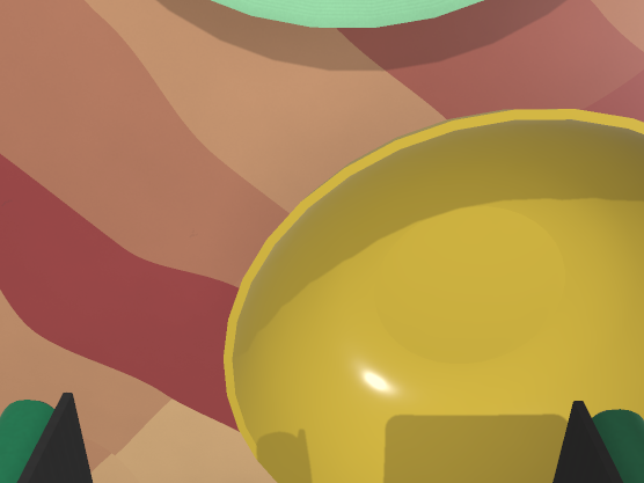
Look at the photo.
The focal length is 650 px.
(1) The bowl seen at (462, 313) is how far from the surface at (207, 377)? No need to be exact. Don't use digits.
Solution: twelve centimetres
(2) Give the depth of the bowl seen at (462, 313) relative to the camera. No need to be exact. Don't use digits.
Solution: twenty-eight centimetres
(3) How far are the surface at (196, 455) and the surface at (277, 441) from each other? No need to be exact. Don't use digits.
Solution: nine centimetres
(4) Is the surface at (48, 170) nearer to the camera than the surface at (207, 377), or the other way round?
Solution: the surface at (48, 170)
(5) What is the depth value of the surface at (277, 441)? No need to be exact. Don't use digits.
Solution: twenty-five centimetres
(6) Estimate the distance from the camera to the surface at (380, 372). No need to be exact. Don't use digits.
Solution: twenty-nine centimetres
